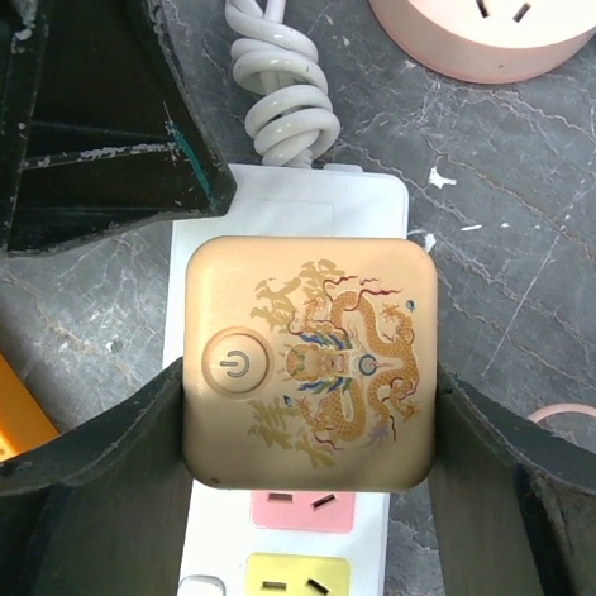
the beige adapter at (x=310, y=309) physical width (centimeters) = 5
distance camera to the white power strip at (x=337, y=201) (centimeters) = 18
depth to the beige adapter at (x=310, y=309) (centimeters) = 12
